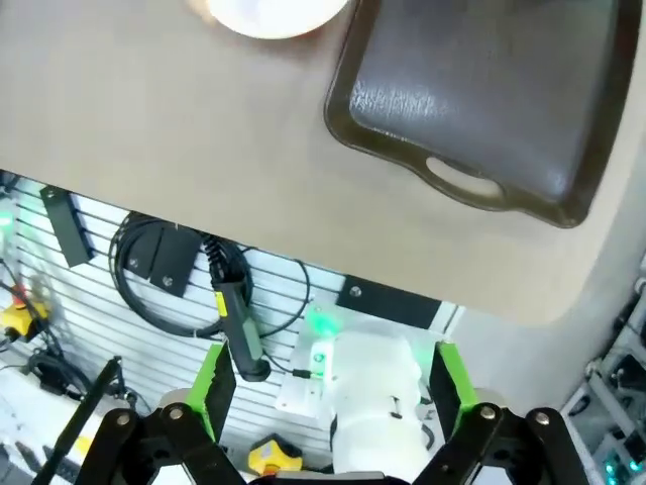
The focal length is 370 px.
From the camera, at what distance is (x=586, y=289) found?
4.607 feet

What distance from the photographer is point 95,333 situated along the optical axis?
0.602m

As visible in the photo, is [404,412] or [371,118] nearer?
[371,118]

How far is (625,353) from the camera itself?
4.391 ft

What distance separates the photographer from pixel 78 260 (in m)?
0.524

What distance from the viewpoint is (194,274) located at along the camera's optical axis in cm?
54.1

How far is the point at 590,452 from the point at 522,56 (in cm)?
287.9

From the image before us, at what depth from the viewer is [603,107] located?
0.290 meters

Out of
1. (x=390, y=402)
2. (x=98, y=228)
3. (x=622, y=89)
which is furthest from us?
(x=98, y=228)

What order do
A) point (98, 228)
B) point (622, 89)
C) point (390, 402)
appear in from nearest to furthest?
point (622, 89) < point (390, 402) < point (98, 228)

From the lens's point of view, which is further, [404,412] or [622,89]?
[404,412]

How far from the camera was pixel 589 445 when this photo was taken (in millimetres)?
1855

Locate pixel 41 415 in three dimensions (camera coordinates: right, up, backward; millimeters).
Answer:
(-697, -402, -630)

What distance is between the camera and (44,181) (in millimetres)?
344

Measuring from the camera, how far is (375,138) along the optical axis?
0.315m

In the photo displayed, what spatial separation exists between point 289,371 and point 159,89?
1.401 ft

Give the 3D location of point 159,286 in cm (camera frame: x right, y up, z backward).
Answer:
(-26.5, -5.6, -53.5)

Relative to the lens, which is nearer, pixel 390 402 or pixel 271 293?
pixel 390 402

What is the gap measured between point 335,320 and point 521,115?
0.386 m

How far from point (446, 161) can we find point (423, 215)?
5.9 centimetres

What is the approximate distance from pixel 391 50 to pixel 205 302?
452 millimetres

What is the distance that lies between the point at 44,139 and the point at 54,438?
78.8 centimetres

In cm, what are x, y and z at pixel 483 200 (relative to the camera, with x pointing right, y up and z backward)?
(14.1, 4.5, -31.0)
